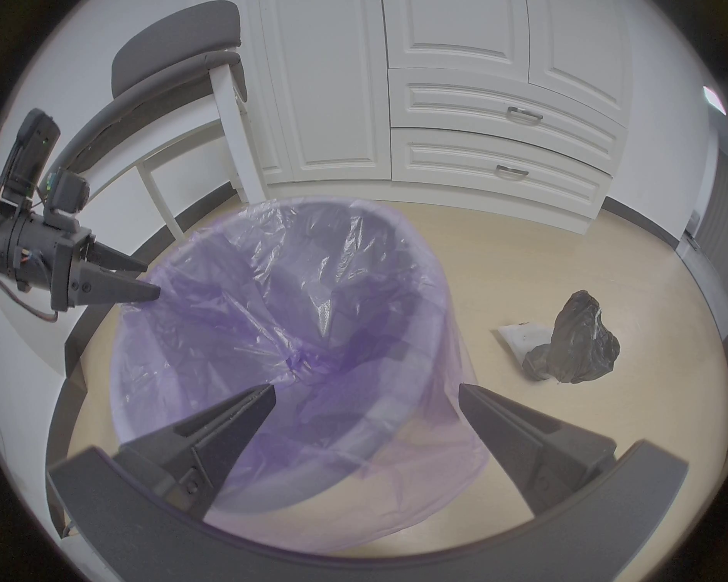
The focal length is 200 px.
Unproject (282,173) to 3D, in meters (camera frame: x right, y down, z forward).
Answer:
(-0.343, -0.492, 0.729)

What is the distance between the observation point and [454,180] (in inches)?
23.05

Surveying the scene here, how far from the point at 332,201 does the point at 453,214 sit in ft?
1.957

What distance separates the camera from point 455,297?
0.387 m

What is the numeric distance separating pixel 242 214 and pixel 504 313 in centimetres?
45.7

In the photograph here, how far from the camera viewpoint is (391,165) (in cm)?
61.4

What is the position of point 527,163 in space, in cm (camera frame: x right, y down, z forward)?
(51.1, -39.7, 44.8)

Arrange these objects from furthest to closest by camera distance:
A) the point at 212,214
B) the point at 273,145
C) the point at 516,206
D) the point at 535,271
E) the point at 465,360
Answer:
the point at 212,214
the point at 273,145
the point at 516,206
the point at 535,271
the point at 465,360

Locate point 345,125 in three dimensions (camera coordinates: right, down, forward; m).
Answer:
(-0.059, -0.545, 0.539)

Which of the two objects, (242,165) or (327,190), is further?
(327,190)

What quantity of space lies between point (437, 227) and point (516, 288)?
0.948 ft

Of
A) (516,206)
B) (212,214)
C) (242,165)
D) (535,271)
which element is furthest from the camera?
(212,214)

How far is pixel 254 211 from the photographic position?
0.589 ft

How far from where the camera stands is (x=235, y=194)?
3.440 feet

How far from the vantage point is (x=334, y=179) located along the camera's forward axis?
712mm

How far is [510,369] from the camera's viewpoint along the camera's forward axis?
27.4 cm

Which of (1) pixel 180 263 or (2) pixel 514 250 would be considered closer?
(1) pixel 180 263

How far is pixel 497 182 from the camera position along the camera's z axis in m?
0.534

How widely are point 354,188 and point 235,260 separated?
66.1cm

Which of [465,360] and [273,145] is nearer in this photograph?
[465,360]

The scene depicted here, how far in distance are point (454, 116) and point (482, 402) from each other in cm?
69.2

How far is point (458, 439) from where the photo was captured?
218 mm

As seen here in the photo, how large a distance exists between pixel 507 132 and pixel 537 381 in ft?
2.121
